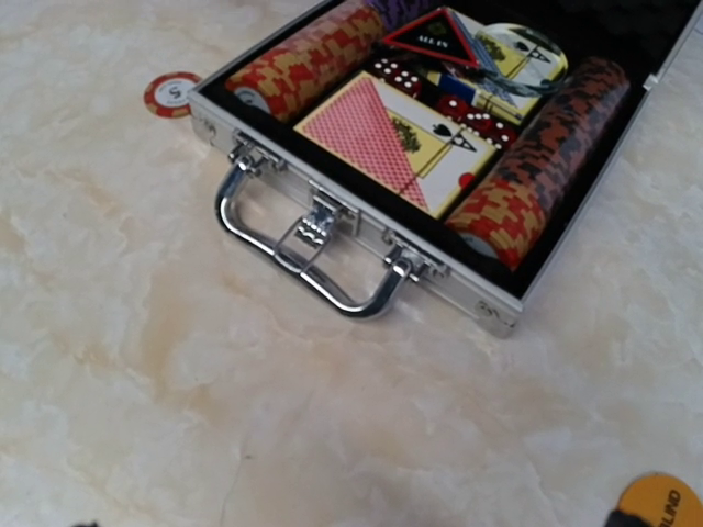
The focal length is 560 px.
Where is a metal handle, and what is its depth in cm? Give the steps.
Pixel: (313, 227)
Opposite edges: (288, 272), (331, 205)
Apparent span = sqrt((331 - 288)^2 + (272 - 205)^2) = 80 px
Actual span ≈ 3.7 cm
Depth = focal length * actual span / apparent span = 560 * 3.7 / 80 = 25.9 cm
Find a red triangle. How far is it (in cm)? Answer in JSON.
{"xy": [435, 35], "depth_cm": 32.5}
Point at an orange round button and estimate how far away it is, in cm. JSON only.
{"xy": [660, 499], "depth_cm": 22.5}
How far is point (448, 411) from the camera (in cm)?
24.3
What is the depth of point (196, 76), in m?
0.339
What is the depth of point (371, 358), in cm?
25.3
